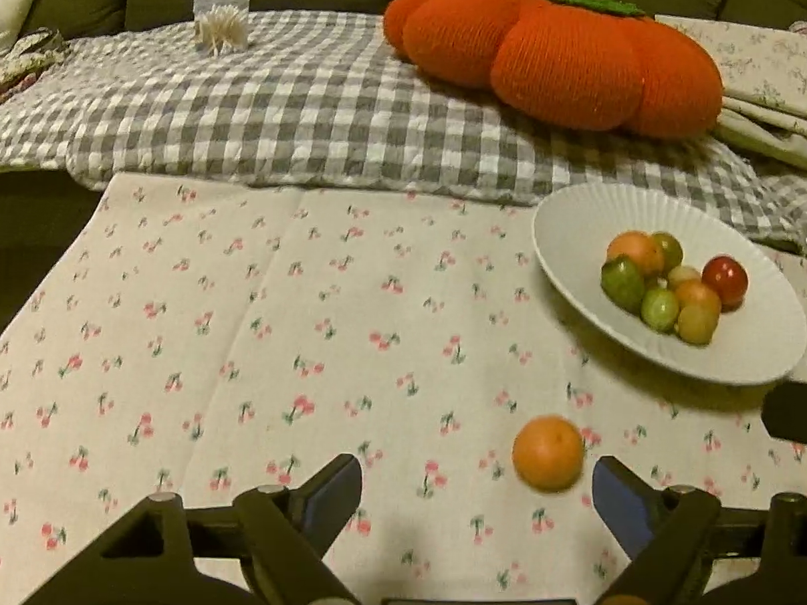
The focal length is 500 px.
If you moved each item into the custom-cut foam slot meant for the other, which would drop in easily, the big orange pumpkin cushion at [575, 68] or the orange fruit at [549, 448]?
=> the orange fruit
After a quarter turn to the left, which edge would the round olive-green tomato at [623, 282] be closer to, the top or bottom?
=> top
